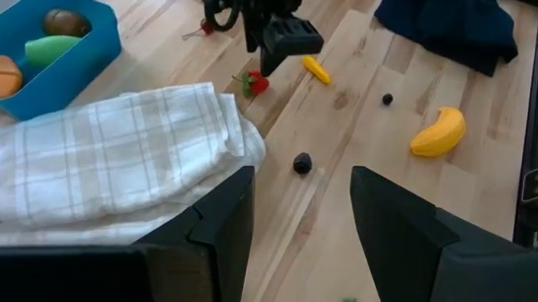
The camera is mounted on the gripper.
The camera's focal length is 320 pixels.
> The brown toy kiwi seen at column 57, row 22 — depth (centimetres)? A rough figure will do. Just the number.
44
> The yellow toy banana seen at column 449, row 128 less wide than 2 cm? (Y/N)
N.
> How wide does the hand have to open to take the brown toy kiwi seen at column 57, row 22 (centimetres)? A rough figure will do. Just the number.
4
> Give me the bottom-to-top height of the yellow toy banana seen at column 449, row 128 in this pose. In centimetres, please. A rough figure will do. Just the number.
4
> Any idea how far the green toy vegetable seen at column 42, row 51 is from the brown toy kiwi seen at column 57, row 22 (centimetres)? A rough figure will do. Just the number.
6
